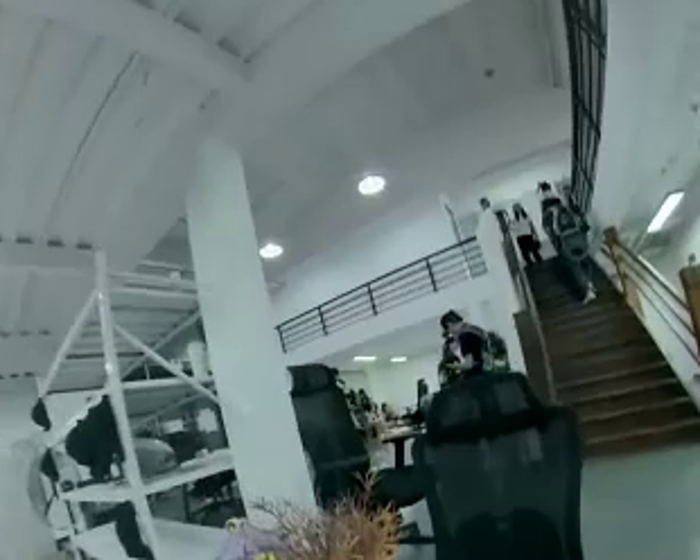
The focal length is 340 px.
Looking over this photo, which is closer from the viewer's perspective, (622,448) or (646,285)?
(622,448)

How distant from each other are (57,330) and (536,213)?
7707 millimetres

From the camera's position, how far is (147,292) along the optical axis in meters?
1.422

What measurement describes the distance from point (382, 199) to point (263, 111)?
225.05 inches

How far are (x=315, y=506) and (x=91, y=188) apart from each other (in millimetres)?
2276

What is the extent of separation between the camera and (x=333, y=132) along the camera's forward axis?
18.241ft

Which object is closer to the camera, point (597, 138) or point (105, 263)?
point (105, 263)

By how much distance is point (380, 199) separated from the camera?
7239 mm

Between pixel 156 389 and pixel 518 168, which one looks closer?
pixel 156 389

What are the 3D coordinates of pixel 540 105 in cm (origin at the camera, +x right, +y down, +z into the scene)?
(306.9, -312.0, 547.1)

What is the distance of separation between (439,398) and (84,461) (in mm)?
1487

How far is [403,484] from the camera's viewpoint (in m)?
1.341

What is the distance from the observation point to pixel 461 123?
5.840 meters

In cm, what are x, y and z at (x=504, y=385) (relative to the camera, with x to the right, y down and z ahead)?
(43.1, 26.9, 86.4)

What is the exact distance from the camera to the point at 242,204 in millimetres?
1766

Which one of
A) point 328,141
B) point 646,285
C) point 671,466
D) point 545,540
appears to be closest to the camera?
point 545,540

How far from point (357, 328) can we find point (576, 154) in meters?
4.783

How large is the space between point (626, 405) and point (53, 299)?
5156mm

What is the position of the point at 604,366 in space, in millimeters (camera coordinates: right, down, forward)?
(2411, 659, 2736)

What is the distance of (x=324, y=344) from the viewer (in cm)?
720.1

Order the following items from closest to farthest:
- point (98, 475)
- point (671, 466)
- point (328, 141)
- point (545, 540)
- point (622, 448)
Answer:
1. point (545, 540)
2. point (98, 475)
3. point (671, 466)
4. point (622, 448)
5. point (328, 141)

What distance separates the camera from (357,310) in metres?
7.174

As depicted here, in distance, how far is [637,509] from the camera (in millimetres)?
1175
